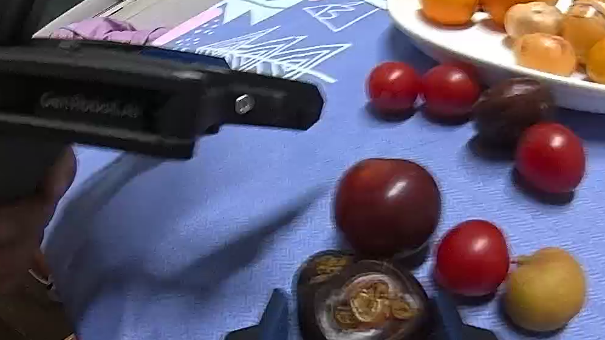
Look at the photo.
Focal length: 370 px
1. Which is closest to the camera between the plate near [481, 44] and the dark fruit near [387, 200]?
dark fruit
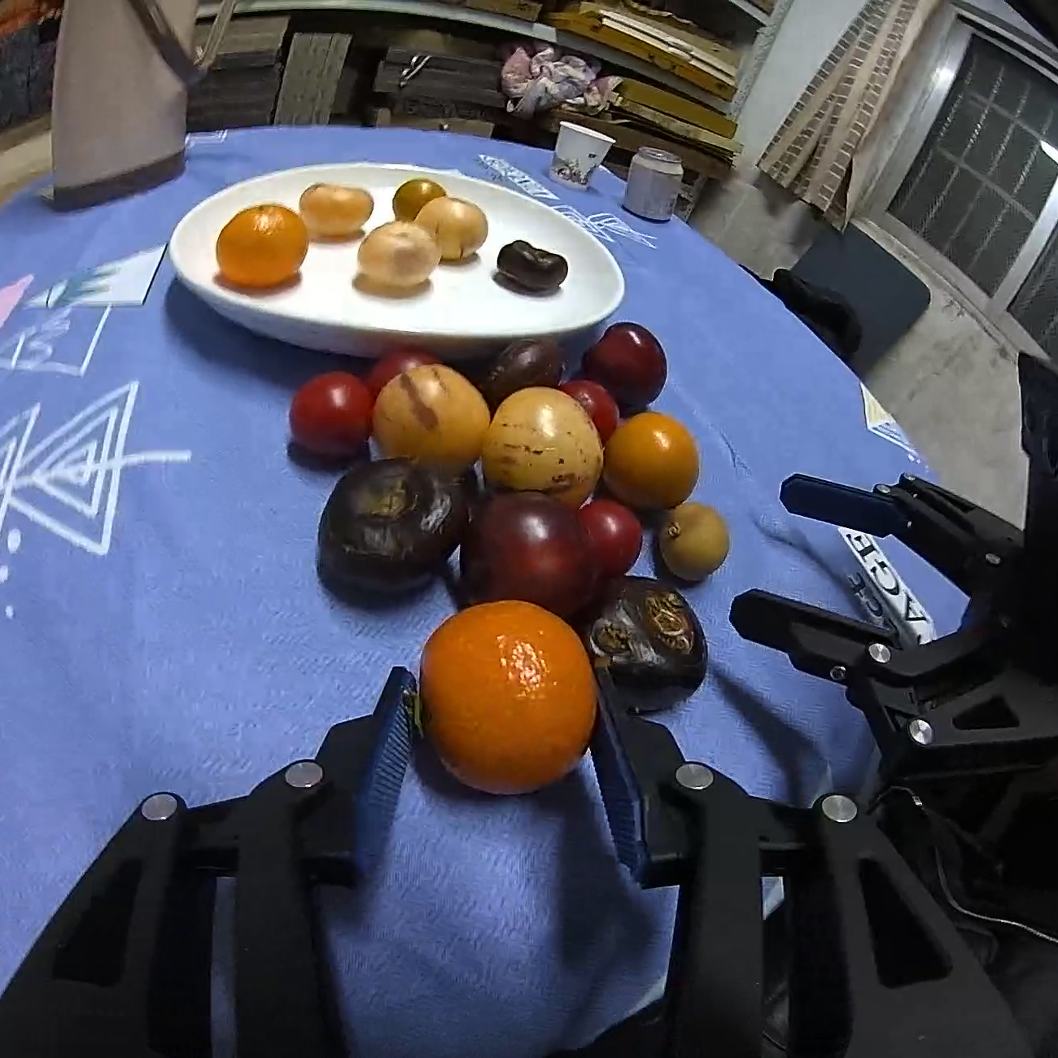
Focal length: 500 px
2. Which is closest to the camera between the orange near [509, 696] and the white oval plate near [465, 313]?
orange
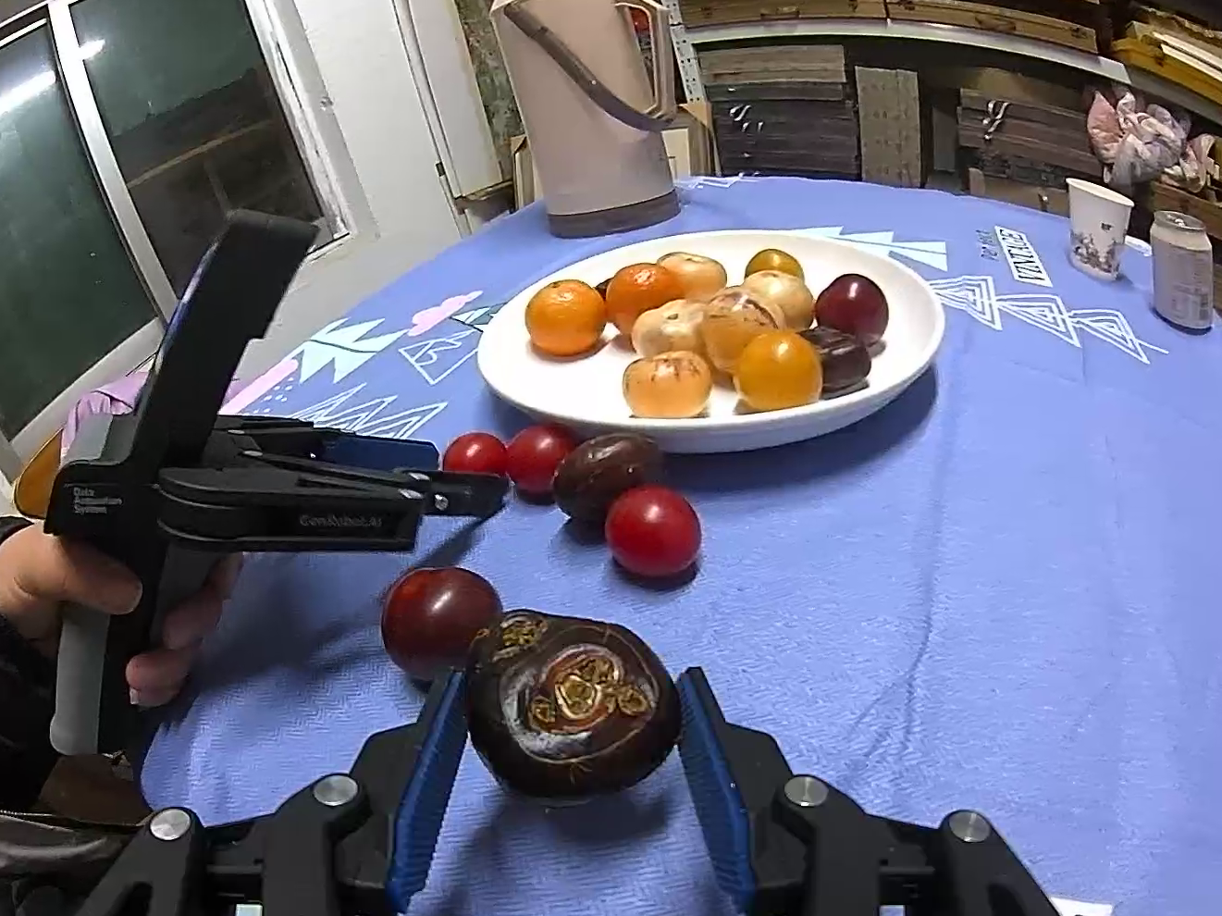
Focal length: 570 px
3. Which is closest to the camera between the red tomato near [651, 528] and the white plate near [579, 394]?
red tomato
